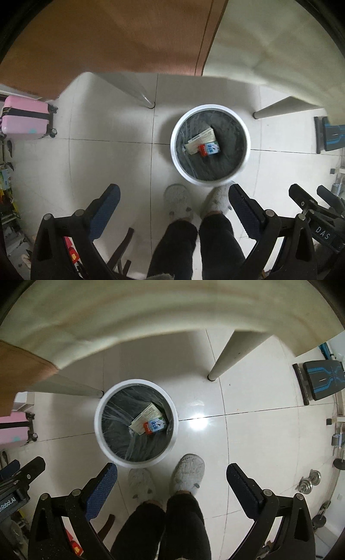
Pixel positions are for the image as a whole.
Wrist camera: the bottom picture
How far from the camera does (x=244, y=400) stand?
45.8 cm

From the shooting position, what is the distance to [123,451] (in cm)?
39.0

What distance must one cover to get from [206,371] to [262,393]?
0.840 feet

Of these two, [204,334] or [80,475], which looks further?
[80,475]

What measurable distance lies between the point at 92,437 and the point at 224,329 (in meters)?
0.749

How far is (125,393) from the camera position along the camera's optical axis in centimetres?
37.0

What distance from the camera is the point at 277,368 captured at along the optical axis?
0.435 m

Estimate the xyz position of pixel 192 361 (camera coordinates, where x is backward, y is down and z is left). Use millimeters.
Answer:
(-458, -248, -77)

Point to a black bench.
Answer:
(321, 381)

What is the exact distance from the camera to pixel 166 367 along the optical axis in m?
0.463

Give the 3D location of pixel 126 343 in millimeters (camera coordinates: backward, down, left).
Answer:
(-457, -353, 193)

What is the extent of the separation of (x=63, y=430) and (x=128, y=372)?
17.08 inches

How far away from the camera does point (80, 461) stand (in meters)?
0.505

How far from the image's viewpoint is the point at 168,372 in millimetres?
464

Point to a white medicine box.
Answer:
[146, 416]

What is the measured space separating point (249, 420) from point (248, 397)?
0.298ft

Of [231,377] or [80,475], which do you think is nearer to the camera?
[231,377]

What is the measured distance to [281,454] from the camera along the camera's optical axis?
0.466 meters
